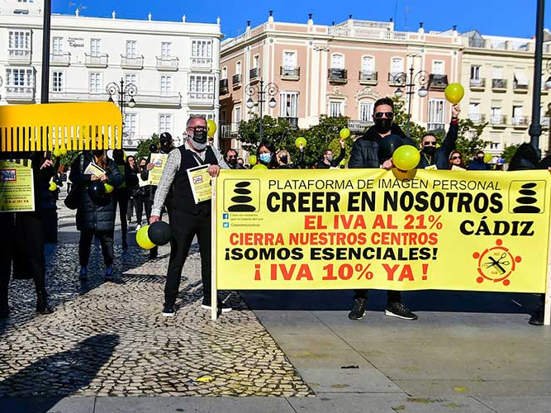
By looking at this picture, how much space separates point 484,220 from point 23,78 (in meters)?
56.7

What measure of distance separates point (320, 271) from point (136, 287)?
2.95 metres

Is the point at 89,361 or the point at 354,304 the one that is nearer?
the point at 89,361

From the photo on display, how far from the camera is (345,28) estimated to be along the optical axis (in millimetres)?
57182

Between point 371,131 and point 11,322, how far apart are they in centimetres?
382

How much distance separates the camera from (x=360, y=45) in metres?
57.0

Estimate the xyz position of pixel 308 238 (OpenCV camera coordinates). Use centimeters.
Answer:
(31, 30, 644)

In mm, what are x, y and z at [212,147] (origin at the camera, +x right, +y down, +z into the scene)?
(-641, -604, 7105)

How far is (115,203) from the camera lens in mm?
9371

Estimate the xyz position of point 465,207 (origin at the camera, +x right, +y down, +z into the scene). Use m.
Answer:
(1.77, 0.01, 6.42)

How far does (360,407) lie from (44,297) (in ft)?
12.5

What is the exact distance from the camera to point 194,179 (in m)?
6.53

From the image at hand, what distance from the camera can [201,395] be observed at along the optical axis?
436 centimetres

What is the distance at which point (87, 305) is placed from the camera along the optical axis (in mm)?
7248

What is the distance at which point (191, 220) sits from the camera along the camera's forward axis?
6703mm

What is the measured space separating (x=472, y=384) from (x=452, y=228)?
206 cm

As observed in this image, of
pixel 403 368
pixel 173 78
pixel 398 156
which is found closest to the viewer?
pixel 403 368

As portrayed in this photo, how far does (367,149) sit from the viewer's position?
22.0 feet

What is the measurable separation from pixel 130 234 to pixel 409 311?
9.43 meters

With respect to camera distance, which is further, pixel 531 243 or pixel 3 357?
pixel 531 243

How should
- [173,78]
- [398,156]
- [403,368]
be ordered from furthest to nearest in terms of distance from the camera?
[173,78]
[398,156]
[403,368]

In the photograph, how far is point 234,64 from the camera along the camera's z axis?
203 ft

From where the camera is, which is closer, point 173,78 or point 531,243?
point 531,243
